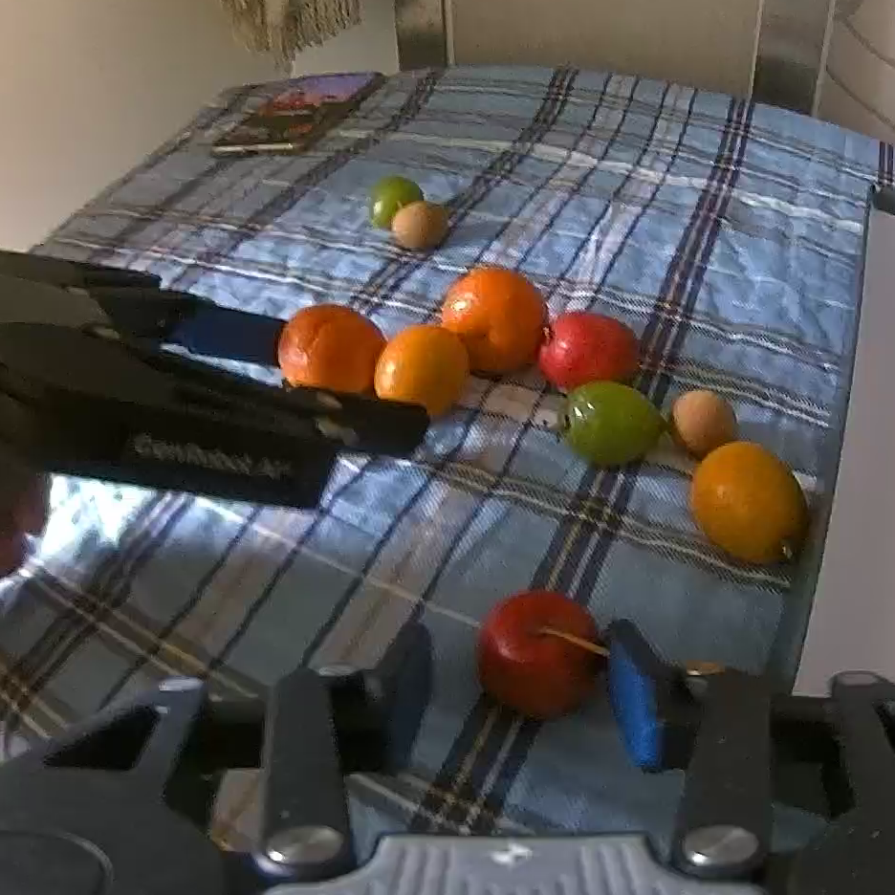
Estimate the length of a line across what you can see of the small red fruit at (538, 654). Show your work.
Physical size ≈ 2.9 cm
Opposite edges: (513, 708), (565, 597)
Size in pixels = √((565 − 513)² + (708 − 597)²) = 123 px
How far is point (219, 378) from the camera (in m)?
0.15
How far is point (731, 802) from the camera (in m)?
0.06
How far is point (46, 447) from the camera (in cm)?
11.9
